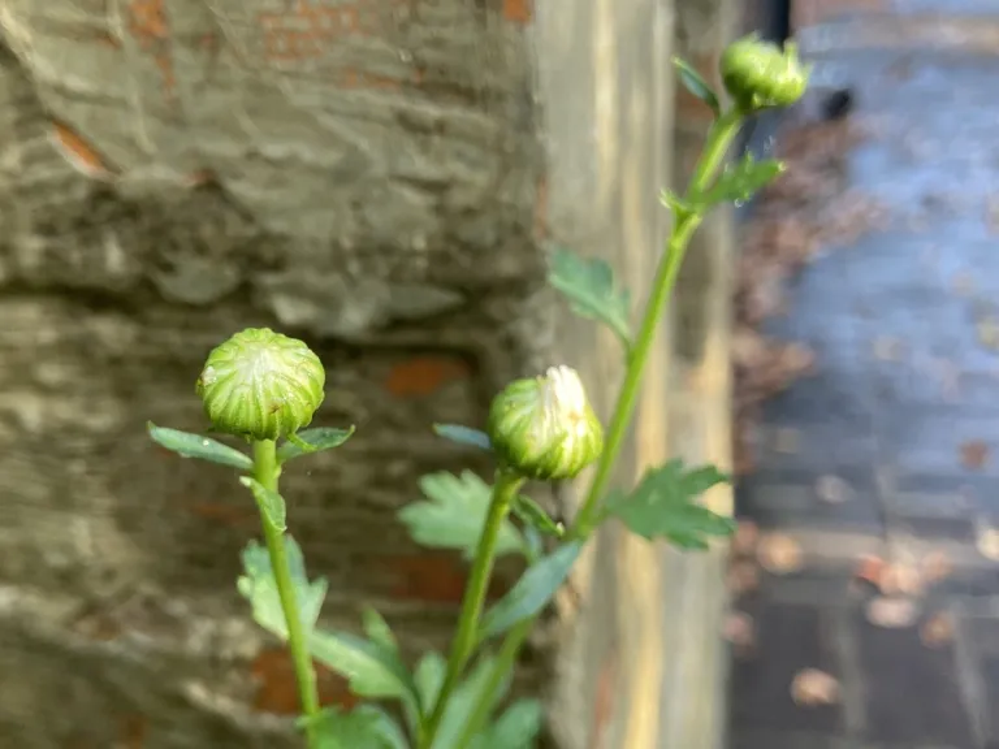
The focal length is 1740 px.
nearer of the bud sepal @ column 262, row 385 and the green stem @ column 628, row 393: bud sepal
the bud sepal @ column 262, row 385 measured width (cm): 1.0
gripper opening for the green leaf @ column 674, row 506 (cm): 0.9
